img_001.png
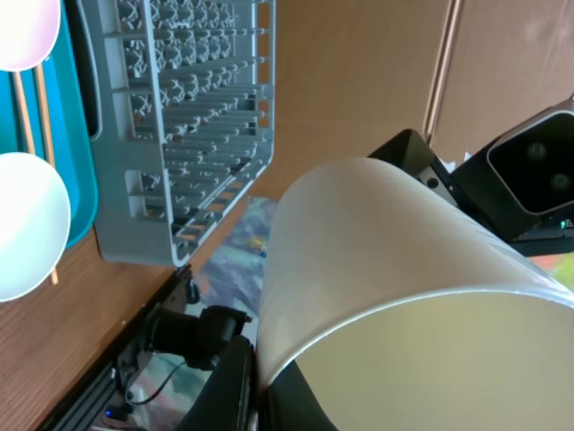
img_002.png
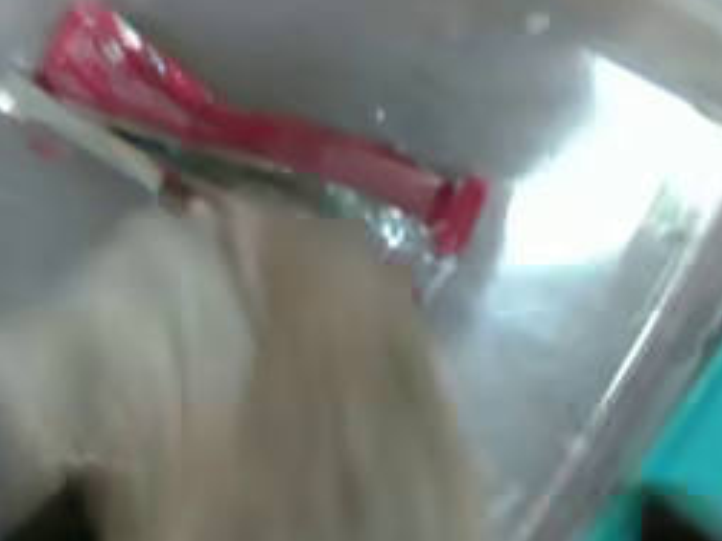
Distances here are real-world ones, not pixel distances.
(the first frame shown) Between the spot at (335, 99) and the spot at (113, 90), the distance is 63.4 centimetres.
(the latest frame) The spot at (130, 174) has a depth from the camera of 27.7 centimetres.
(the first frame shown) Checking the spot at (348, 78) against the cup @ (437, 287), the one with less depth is the cup @ (437, 287).
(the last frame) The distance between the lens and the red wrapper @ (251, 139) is 27.7 centimetres.
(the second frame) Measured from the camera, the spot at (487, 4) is 26.6 centimetres away.
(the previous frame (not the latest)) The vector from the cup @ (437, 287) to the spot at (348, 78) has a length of 90.6 centimetres.
